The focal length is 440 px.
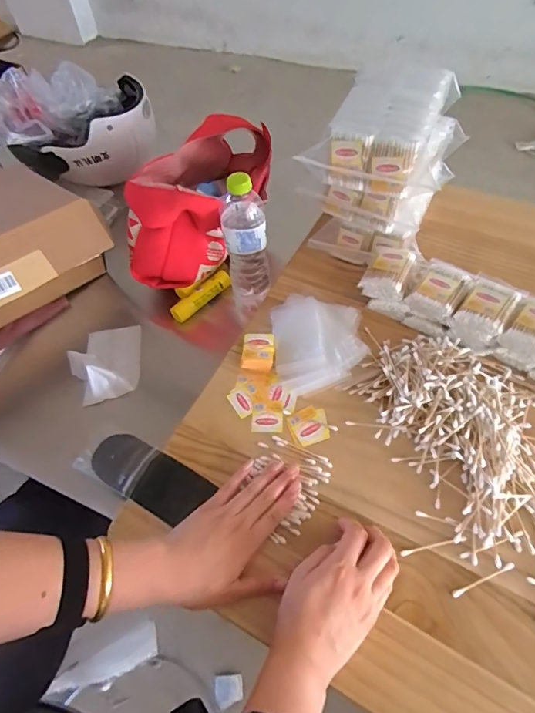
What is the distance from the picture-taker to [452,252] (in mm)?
704

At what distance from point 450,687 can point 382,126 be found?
58.0 centimetres

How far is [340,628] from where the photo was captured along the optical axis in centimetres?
41.0

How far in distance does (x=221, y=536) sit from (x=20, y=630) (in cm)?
18.3

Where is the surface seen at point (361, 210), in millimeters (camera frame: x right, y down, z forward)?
(136, -211, 620)

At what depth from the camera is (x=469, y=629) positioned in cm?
43.5

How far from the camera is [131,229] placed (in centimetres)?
67.5

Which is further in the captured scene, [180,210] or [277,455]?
[180,210]

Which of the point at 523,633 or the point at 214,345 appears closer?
the point at 523,633

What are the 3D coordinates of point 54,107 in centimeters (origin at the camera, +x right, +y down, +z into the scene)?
(-39.5, -46.4, 79.2)

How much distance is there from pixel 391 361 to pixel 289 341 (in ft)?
0.455

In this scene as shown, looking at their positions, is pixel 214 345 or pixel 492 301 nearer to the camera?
pixel 492 301

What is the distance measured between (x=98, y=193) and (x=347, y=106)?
59.3cm

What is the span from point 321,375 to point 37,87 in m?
0.745

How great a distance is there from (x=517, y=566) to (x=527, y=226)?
0.545m

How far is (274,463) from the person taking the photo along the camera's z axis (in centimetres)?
52.8

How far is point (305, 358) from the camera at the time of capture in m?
0.592

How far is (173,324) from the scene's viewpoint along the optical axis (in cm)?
78.5

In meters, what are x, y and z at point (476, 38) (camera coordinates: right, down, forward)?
(0.963, -1.464, 1.940)

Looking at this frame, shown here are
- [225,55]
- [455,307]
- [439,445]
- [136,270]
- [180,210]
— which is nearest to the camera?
[439,445]

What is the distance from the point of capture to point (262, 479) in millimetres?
512

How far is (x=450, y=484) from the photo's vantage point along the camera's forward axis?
0.503 metres

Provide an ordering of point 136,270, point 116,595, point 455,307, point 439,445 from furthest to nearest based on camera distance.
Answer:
1. point 136,270
2. point 455,307
3. point 439,445
4. point 116,595
